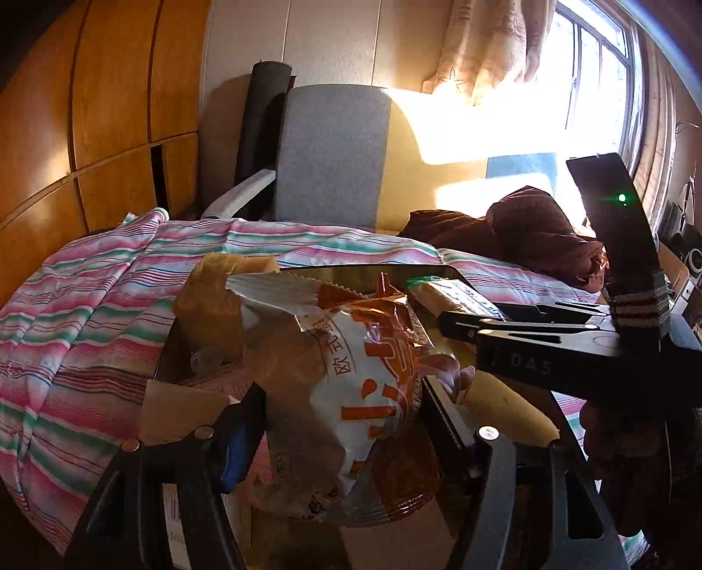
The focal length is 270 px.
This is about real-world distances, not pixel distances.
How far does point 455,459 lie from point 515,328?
85mm

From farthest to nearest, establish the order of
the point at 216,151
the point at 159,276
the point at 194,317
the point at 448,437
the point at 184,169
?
the point at 216,151 → the point at 184,169 → the point at 159,276 → the point at 194,317 → the point at 448,437

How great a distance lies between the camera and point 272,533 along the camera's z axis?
0.383 ft

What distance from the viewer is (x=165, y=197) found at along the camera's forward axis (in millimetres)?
836

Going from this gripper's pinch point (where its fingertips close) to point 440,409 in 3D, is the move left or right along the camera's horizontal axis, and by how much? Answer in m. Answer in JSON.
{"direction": "right", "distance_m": 0.034}

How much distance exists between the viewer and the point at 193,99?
80.2 cm

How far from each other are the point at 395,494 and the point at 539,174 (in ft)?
3.829

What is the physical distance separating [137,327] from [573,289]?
720mm

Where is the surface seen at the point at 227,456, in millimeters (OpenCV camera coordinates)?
(-35, 44, 66)

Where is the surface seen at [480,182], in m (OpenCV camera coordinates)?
(0.486, -0.448, 0.809)

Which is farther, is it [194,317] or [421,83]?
[421,83]

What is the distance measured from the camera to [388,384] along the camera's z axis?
0.087 m

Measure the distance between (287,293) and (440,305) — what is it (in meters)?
0.114

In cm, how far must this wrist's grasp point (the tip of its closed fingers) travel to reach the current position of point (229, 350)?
10.9

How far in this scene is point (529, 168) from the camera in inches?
29.82

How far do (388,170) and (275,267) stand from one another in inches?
31.15

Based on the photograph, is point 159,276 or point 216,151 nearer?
point 159,276

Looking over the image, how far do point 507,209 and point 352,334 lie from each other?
539 mm

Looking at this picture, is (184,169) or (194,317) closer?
(194,317)

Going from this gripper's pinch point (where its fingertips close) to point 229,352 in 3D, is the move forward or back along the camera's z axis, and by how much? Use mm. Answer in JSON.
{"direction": "forward", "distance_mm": 63}

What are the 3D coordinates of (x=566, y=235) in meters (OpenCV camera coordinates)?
(0.448, -0.145, 0.395)

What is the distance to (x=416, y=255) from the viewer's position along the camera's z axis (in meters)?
0.377

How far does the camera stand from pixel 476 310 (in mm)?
163

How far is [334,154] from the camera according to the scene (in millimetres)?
809

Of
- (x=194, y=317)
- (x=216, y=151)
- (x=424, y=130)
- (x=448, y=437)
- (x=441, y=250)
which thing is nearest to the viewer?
(x=448, y=437)

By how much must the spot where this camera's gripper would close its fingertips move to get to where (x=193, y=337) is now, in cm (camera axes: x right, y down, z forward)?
(-11.8, -1.0, 5.5)

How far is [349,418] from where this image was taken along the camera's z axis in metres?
0.082
